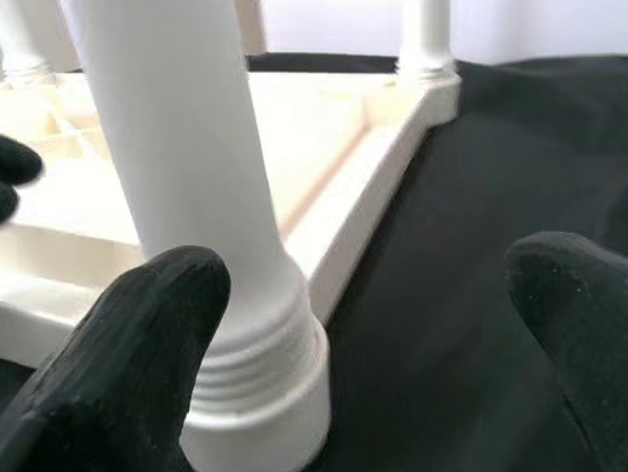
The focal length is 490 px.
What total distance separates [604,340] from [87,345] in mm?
71

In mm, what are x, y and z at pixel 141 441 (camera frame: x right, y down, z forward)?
(-22, 26, 66)

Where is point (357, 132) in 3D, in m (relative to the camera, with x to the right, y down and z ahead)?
(0.035, -0.082, 0.387)

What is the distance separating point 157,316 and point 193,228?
59mm

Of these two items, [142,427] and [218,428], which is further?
[218,428]

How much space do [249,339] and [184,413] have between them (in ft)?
0.20

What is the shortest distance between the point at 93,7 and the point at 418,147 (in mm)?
286

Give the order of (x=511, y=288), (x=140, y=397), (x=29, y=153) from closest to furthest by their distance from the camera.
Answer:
1. (x=140, y=397)
2. (x=511, y=288)
3. (x=29, y=153)

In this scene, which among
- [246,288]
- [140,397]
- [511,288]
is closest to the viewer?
[140,397]

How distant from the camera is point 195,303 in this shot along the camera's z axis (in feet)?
0.27

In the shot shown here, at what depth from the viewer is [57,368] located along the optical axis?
0.06m

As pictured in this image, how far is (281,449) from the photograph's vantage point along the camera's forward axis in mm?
157

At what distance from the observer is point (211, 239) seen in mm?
132

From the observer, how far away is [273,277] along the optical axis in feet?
0.48

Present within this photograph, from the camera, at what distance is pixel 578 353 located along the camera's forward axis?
7.5 centimetres

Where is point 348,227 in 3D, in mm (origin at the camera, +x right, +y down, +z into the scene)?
(17, -4, 234)

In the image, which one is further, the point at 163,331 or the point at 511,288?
the point at 511,288

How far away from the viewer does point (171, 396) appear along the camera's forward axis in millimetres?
74

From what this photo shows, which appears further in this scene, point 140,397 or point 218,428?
point 218,428

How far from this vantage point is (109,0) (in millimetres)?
106

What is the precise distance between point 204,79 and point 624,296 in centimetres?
9.7

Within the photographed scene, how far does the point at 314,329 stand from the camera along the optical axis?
0.539 ft
